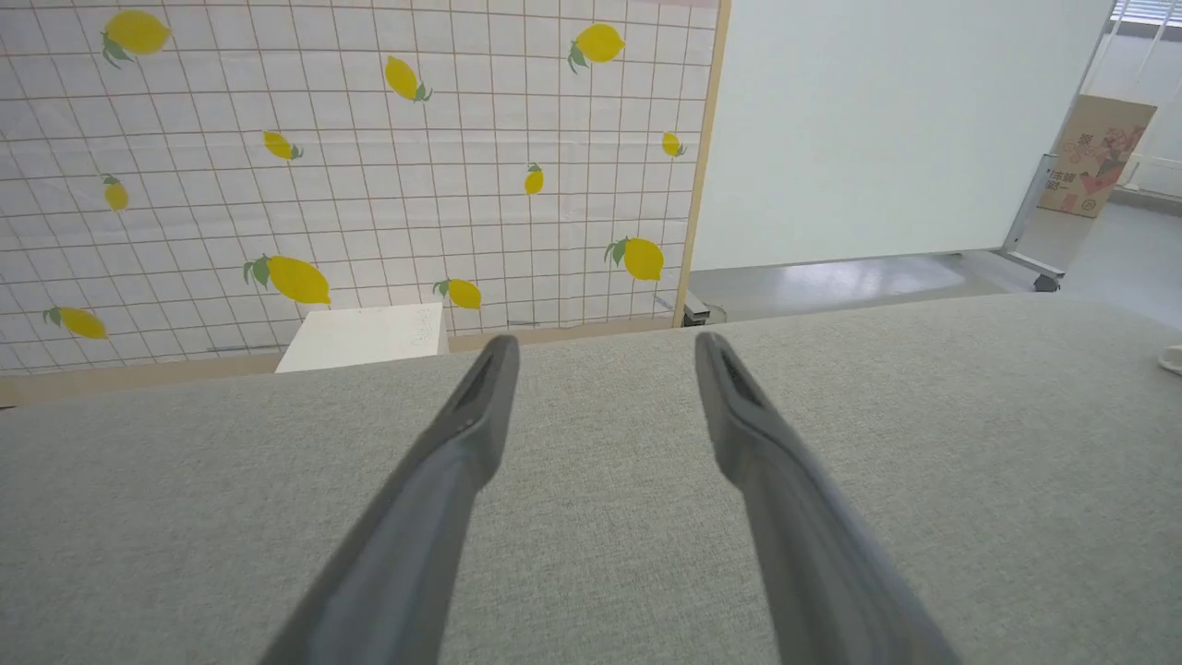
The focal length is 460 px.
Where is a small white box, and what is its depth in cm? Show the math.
Pixel: (346, 338)
Edges: (292, 342), (443, 326)
Apparent size = sqrt((443 - 292)^2 + (342 - 326)^2) = 152 px
Physical size: about 23.2 cm
Distance from the camera = focal length * physical size / apparent size = 460 * 23.2 / 152 = 70.2 cm
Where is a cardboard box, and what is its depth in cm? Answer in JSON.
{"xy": [1077, 186], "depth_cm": 193.2}
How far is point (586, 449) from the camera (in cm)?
24.7
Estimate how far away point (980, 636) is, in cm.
16.4
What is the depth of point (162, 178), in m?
0.63
